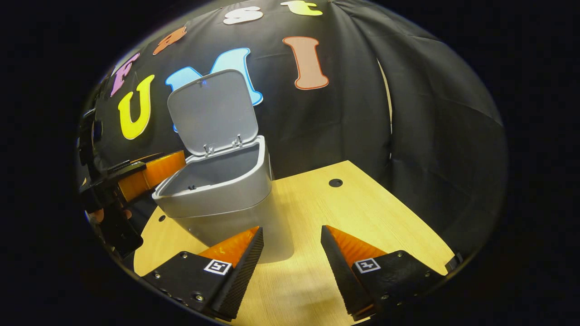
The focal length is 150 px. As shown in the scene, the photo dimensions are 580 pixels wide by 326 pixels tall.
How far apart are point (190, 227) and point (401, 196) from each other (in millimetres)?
766

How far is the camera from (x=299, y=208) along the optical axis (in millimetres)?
437

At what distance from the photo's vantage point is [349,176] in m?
0.538

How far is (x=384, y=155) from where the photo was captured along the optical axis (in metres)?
0.591

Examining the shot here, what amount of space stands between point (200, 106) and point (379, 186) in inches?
22.87

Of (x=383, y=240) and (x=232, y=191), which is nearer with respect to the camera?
(x=232, y=191)

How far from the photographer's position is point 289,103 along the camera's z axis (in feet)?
1.559

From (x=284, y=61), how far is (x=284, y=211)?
0.591 meters

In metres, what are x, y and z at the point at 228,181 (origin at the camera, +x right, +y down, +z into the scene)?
(-0.069, 0.018, 0.147)

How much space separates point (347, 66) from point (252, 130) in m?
0.520

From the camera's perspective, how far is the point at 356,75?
44.3 centimetres

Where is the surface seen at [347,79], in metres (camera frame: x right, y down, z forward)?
(0.234, -0.413, 0.465)

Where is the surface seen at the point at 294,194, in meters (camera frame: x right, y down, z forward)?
(0.012, 0.111, 0.507)

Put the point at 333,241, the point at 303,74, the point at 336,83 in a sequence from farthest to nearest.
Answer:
the point at 336,83 > the point at 303,74 > the point at 333,241

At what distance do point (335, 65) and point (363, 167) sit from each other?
0.550 metres

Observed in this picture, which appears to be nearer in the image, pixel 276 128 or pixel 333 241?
pixel 333 241

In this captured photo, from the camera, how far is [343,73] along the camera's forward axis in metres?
0.451

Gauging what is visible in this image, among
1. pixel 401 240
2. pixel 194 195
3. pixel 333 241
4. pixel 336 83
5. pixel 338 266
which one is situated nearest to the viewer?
pixel 338 266

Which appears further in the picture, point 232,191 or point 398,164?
point 398,164

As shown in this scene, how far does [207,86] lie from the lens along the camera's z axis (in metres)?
0.214

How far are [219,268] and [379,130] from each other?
27.23 inches

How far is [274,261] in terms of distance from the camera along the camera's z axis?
0.274 metres

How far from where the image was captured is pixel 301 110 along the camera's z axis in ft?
1.647
